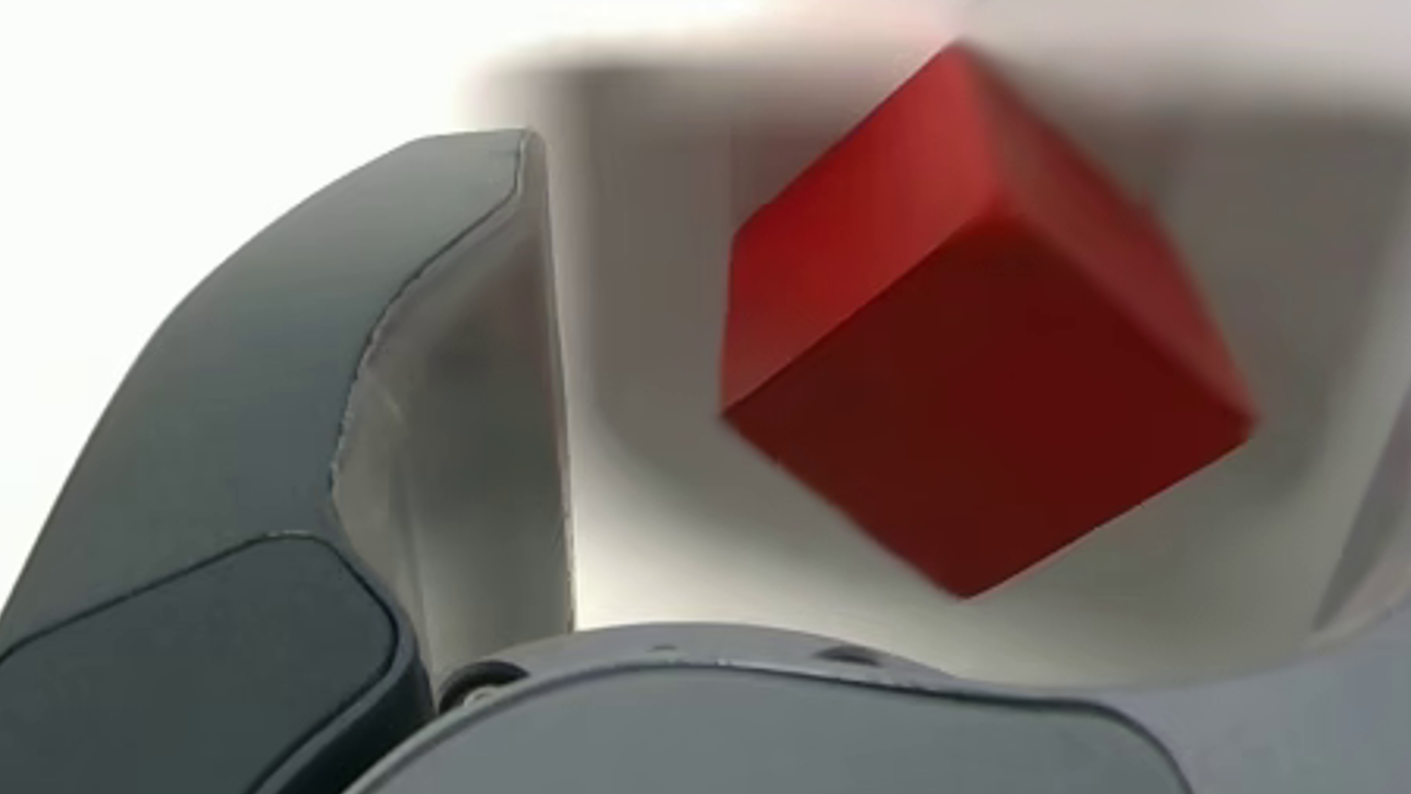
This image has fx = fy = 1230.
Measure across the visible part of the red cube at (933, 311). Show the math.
Actual size ~ 5.5 cm
Edges: (809, 168), (1112, 519)
Size in the image = sqrt((1112 - 809)**2 + (519 - 168)**2) = 464 px
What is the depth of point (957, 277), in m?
0.122
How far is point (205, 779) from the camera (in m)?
0.062
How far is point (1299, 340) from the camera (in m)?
0.162
